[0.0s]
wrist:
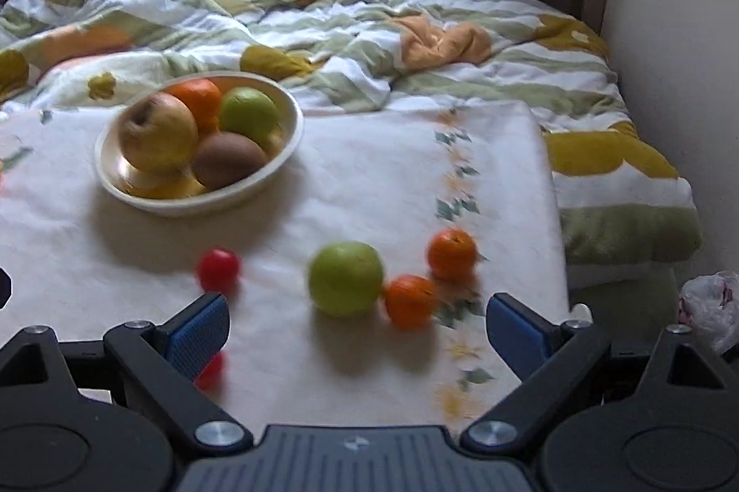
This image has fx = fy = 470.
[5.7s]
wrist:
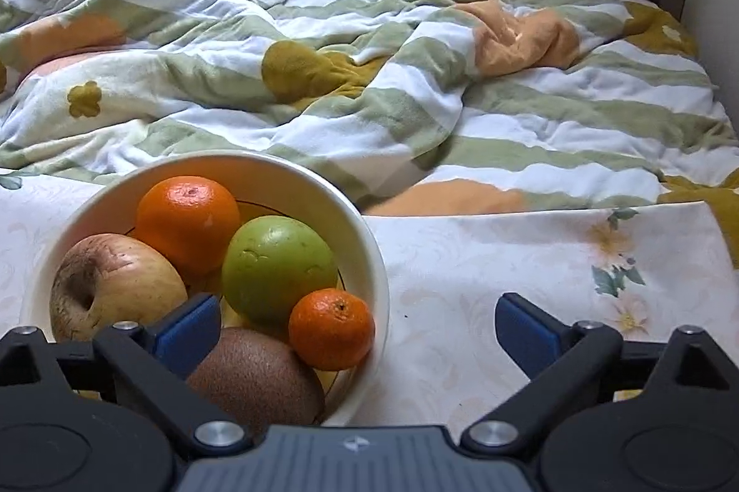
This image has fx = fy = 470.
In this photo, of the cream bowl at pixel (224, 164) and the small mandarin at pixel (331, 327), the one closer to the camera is the small mandarin.
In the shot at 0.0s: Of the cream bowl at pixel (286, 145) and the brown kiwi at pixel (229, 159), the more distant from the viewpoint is the cream bowl.
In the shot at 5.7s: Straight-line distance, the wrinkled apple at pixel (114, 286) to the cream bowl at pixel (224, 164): 11 cm.
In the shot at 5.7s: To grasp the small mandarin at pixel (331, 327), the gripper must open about 3 cm.
